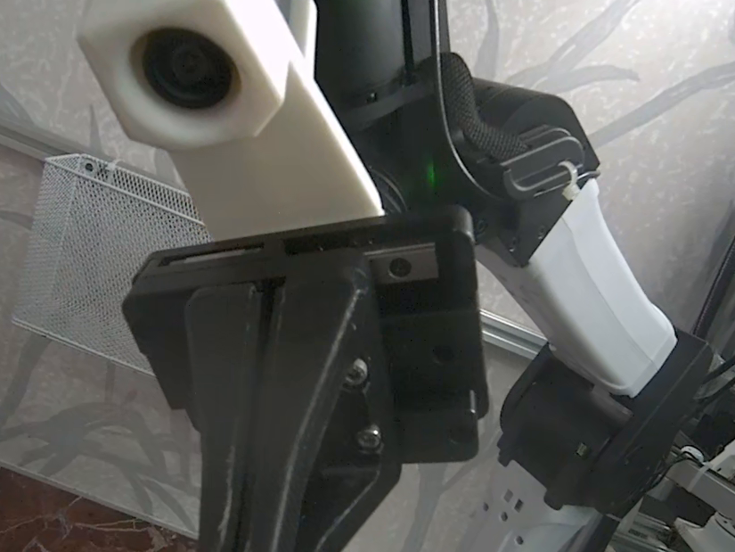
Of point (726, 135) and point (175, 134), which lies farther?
point (726, 135)

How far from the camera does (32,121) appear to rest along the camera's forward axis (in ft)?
2.268

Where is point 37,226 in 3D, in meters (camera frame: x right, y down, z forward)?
(-0.358, -0.049, 0.614)

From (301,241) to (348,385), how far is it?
0.043 m

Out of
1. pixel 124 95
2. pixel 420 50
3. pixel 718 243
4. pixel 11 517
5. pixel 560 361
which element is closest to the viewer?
pixel 124 95

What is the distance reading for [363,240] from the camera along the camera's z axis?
171mm

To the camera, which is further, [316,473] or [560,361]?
[560,361]

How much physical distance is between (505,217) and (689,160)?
574 millimetres

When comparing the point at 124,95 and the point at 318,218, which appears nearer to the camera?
the point at 124,95

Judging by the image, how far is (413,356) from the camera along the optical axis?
0.580ft

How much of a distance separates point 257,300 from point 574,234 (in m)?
0.211

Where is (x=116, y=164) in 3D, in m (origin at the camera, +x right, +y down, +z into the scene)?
(-0.305, -0.125, 0.701)

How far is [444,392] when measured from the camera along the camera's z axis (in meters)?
0.178

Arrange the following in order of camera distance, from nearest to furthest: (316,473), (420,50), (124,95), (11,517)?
(124,95)
(316,473)
(420,50)
(11,517)

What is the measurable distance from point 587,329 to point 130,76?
12.14 inches

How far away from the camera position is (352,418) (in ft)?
0.515

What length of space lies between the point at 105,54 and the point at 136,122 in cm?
1.5

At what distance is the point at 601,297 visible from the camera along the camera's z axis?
0.356 meters

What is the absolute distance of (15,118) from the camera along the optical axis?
687 mm

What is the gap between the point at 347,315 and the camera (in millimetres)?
144

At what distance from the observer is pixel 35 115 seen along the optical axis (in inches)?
27.16

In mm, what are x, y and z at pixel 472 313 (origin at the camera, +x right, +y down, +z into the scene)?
(28, 10, 171)

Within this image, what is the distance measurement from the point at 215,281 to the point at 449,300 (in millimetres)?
65
